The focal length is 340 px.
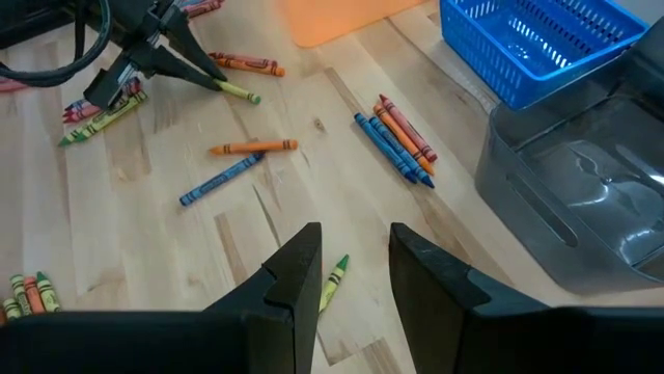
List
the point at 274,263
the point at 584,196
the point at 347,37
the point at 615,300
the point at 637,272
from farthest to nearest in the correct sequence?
the point at 347,37, the point at 584,196, the point at 615,300, the point at 637,272, the point at 274,263

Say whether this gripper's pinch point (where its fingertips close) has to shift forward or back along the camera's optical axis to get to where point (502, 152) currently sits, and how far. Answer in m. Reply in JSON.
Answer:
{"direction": "forward", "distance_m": 0.111}

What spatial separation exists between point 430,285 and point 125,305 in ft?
0.945

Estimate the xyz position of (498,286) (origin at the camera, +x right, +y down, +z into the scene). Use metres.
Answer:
(0.034, 0.020, 0.068)

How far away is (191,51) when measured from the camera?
351mm

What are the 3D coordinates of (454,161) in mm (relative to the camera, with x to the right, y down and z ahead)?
(111, -21, 301)

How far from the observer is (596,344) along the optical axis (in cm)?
3.6

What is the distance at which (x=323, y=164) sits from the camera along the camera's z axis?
12.47 inches

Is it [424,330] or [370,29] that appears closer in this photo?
[424,330]

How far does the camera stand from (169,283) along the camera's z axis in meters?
0.280

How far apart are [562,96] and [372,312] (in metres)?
0.246

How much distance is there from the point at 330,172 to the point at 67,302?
0.250 meters

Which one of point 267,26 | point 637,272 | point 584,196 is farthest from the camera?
point 267,26

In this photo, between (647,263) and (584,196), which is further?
(584,196)

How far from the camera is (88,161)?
356 millimetres

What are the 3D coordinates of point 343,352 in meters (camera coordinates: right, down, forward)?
(0.009, 0.119, 0.238)

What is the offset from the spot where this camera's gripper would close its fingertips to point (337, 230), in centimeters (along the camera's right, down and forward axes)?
(-0.5, 1.9, 17.5)

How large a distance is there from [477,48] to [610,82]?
0.119 m

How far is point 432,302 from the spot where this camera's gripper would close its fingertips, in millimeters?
38

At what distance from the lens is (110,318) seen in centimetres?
3.4

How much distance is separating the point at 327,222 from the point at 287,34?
0.253m

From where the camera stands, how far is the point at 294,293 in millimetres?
63

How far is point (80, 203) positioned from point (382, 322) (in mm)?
309

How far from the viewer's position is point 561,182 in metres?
0.278

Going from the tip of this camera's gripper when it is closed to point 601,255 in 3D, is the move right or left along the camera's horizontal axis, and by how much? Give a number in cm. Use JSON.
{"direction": "right", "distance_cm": 13.8}

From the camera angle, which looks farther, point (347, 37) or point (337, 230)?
point (347, 37)

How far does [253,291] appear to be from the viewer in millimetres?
64
